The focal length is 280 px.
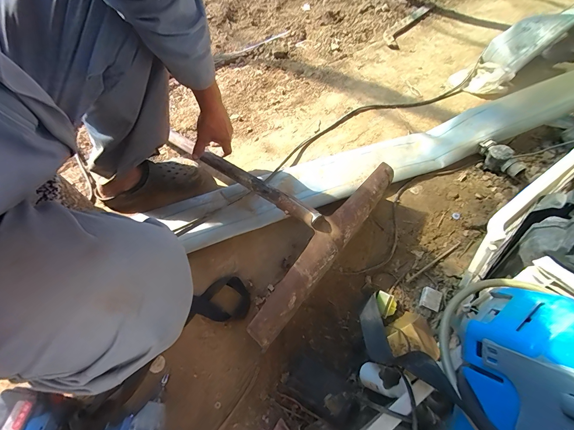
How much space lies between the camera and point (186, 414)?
0.519 meters

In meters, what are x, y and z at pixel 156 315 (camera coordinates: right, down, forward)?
(-0.110, 0.085, 0.240)

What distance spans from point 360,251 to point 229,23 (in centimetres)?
134.2

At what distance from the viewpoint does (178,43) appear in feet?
1.445

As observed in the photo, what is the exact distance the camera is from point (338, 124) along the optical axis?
2.987ft

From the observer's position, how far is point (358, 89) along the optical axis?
100.6cm

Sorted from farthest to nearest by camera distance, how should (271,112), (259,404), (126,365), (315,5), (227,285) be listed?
1. (315,5)
2. (271,112)
3. (227,285)
4. (259,404)
5. (126,365)

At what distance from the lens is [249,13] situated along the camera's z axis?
4.870 ft

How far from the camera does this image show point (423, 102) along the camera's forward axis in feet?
3.183

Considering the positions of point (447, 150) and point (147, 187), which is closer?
point (147, 187)

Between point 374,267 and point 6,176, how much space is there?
0.634 metres

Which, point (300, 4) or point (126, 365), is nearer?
point (126, 365)

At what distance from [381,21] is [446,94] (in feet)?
1.920

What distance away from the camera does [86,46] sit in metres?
0.423

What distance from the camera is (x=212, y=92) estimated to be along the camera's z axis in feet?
1.863

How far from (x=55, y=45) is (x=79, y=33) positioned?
0.135 ft

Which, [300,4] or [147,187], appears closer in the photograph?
[147,187]

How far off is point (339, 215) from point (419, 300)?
27.5 centimetres

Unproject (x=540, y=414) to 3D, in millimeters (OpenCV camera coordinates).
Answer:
(222, 175, 247)

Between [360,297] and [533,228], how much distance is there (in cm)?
34.0

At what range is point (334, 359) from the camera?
57.1cm

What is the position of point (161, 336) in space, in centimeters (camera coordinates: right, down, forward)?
(-10.9, 10.6, 24.7)

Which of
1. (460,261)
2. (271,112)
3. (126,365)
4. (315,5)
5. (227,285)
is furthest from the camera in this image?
(315,5)
